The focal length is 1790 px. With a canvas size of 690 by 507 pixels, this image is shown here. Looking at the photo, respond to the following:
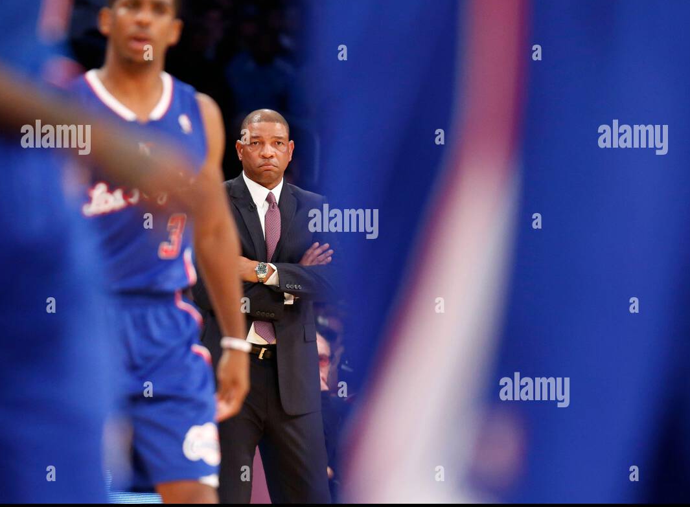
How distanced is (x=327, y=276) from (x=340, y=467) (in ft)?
2.34

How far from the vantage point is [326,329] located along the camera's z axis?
669cm

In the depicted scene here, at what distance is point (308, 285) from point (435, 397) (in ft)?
2.12

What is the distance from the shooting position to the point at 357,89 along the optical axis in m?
6.75

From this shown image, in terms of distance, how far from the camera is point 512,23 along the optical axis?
22.5 feet

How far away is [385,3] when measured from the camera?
22.4 ft

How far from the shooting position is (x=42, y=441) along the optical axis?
651 cm

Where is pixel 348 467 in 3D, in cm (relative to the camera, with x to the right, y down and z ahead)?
(1, 80, 669)

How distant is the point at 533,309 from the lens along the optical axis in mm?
6849

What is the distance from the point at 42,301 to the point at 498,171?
1783 mm

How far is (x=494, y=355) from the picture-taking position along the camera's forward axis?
6.82m

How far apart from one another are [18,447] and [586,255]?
226cm

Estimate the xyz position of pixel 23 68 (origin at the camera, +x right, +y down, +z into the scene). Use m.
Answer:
(-1.16, -0.67, 6.42)

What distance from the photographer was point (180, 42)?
6.63 meters

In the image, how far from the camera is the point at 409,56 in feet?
22.3

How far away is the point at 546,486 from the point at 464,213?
109 centimetres

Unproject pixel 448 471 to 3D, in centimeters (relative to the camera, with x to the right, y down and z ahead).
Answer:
(39, 82, 675)

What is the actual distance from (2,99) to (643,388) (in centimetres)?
265
